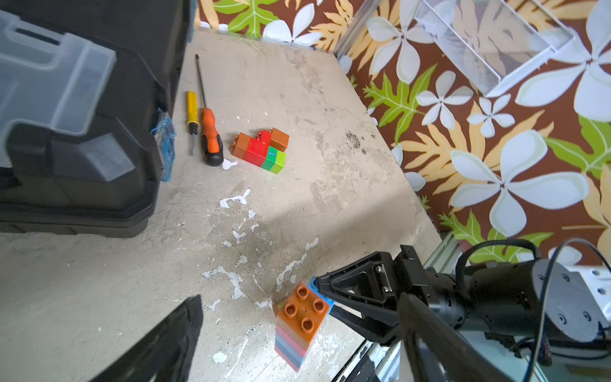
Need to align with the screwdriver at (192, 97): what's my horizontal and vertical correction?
Correction is 8 inches to the left and 2 inches up.
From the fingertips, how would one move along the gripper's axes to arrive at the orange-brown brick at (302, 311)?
Move the gripper 0 inches to the left, 3 inches down and 2 inches forward.
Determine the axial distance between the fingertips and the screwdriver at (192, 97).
Close to 14 inches.
